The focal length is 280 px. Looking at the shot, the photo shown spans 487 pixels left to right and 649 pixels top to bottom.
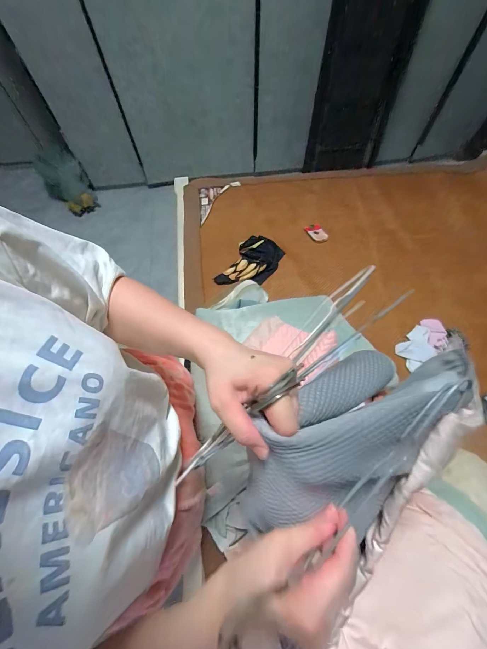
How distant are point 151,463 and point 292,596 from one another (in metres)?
0.17

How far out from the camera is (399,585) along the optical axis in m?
0.50

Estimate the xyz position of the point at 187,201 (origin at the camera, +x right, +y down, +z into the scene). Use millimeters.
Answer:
(-263, -572, 1292)

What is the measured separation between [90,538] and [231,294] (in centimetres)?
79.8

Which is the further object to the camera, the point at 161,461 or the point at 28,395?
the point at 161,461

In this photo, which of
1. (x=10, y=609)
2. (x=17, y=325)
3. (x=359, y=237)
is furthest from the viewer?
(x=359, y=237)

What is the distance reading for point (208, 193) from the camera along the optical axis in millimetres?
1258

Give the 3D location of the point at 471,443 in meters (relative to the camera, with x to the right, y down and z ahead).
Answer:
(0.737, 0.387, 0.896)

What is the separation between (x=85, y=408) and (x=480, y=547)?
71.9 centimetres

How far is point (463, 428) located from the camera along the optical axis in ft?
0.88

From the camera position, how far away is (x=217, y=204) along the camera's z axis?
4.036 ft

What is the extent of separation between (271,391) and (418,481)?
18.7cm

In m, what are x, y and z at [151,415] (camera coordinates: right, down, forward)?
(-0.106, 0.104, 0.318)

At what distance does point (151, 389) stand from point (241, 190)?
106.7 centimetres

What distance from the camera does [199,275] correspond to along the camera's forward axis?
1369 millimetres

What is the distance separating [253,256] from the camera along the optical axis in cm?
105.8

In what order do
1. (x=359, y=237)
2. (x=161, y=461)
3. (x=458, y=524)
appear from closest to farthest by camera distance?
(x=161, y=461)
(x=458, y=524)
(x=359, y=237)

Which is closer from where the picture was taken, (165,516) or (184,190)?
(165,516)

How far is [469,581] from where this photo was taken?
18.60 inches

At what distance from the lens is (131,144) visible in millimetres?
1862

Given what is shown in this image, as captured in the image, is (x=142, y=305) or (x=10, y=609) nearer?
(x=10, y=609)

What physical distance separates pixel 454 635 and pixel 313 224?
44.80 inches

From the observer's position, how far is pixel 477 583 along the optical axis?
1.541 ft
